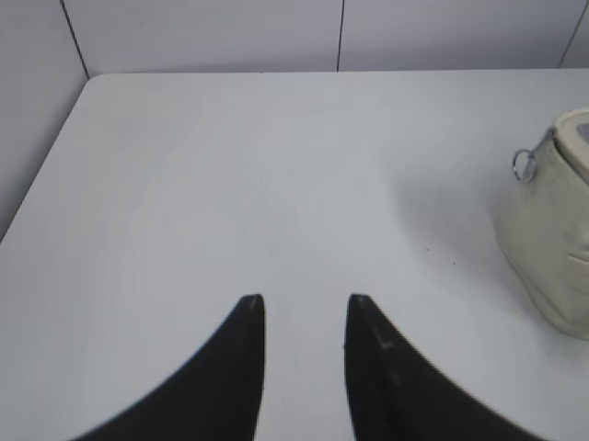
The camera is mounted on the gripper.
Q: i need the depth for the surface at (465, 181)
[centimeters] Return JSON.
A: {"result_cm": 54.0}
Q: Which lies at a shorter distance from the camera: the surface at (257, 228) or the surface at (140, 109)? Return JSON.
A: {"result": "surface at (257, 228)"}
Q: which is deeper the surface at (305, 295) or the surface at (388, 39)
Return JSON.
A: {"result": "surface at (388, 39)"}
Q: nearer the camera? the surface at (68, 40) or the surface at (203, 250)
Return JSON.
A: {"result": "surface at (203, 250)"}
